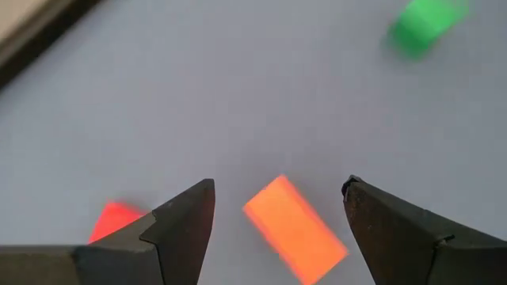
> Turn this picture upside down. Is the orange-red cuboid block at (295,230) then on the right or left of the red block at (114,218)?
left
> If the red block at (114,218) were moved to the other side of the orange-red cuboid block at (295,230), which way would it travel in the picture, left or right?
right
